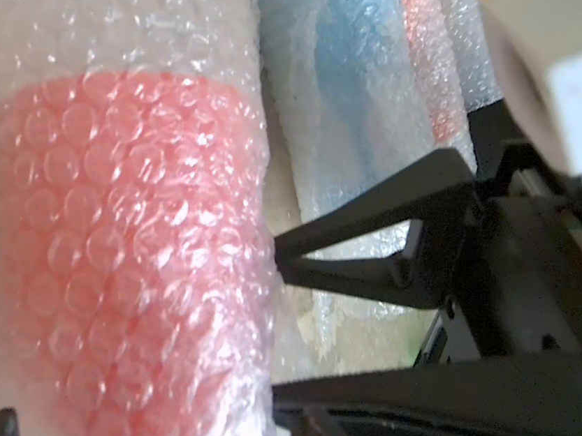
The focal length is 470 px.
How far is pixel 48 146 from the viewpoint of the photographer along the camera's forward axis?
0.11 m

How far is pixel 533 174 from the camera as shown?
18.3 cm

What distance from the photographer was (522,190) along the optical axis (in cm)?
18.2

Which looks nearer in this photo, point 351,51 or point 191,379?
point 191,379

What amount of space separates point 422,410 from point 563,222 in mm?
68

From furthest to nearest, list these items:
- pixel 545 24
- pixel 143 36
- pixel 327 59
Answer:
1. pixel 327 59
2. pixel 143 36
3. pixel 545 24

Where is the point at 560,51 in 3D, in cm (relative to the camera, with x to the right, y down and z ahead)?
(4.5, -2.8, 9.5)

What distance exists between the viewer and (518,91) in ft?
0.38

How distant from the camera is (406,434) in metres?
0.16

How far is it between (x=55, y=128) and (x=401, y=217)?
0.12m

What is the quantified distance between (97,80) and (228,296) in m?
0.06

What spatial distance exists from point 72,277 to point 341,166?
204mm

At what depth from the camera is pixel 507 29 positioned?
0.10 meters

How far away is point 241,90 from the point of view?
144 millimetres

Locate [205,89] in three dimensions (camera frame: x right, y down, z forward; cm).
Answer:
(-2.4, -3.4, 13.1)

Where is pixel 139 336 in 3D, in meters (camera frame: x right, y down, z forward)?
(-0.036, 0.027, 0.109)

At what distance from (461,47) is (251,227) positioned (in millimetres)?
370

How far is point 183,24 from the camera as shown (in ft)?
0.43

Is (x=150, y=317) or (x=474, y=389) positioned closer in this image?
(x=150, y=317)

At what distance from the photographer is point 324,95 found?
0.28 metres

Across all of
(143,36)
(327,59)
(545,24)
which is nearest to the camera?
(545,24)

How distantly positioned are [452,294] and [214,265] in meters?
0.11

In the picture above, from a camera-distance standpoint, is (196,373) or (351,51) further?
(351,51)
